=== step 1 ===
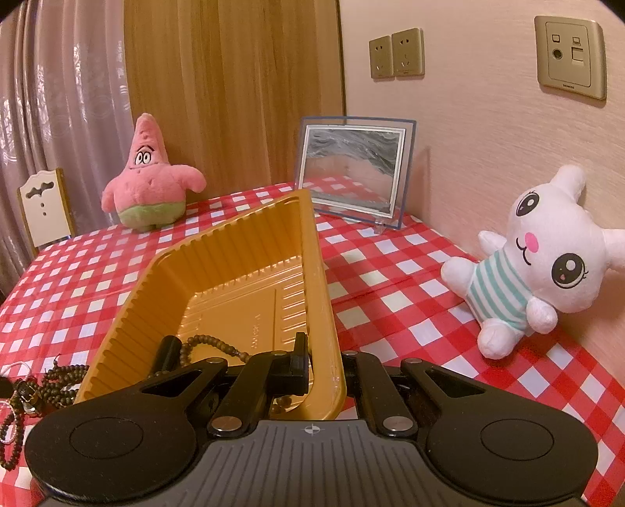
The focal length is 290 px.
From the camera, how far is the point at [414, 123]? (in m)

approximately 0.374 m

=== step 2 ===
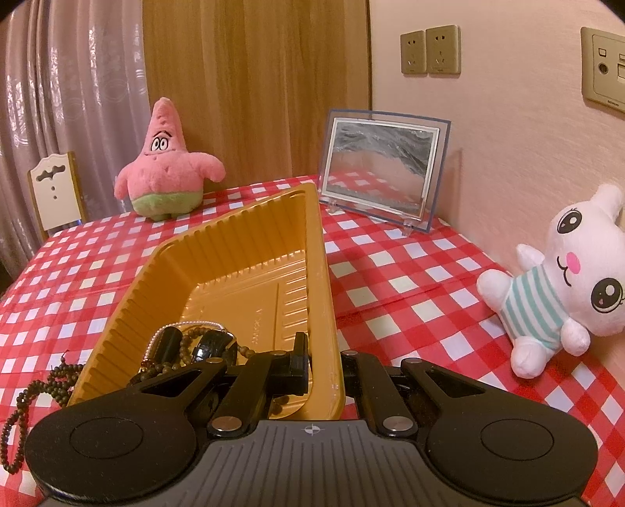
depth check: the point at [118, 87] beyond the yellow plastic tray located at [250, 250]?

yep

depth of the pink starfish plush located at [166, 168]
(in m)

approximately 0.459 m

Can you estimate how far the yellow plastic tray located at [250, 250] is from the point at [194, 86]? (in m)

approximately 0.457 m

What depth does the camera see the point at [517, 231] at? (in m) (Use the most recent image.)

approximately 0.309 m

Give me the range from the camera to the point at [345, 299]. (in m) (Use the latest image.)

approximately 0.313 m

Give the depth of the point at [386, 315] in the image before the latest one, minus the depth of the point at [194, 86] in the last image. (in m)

-0.191 m

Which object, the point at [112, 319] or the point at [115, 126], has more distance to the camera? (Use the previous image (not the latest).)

the point at [115, 126]

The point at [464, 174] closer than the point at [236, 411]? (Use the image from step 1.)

nope

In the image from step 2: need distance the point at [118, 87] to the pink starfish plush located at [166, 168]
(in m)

approximately 1.128 m

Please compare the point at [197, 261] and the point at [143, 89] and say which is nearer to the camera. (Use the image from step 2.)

the point at [197, 261]

